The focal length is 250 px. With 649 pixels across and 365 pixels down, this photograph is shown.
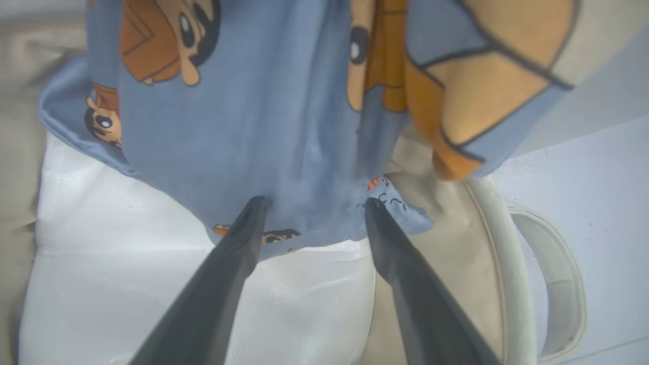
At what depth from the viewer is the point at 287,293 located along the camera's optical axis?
0.683 feet

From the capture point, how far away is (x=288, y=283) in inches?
8.26

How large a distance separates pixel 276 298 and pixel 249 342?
3.7 cm

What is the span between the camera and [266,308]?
0.661ft

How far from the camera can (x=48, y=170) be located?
0.153m

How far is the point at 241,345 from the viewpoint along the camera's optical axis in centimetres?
19.0

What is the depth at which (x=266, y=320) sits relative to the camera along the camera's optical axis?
0.200 metres

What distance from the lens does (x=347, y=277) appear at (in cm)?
21.2

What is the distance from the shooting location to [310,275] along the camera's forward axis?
0.212 metres

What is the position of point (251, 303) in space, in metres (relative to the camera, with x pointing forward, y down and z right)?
(0.199, 0.103, -0.057)

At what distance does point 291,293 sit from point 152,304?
102mm

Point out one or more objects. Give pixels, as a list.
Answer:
- clothes (264,126)

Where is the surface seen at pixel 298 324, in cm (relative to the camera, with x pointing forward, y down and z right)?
(20.4, 12.3, -2.0)
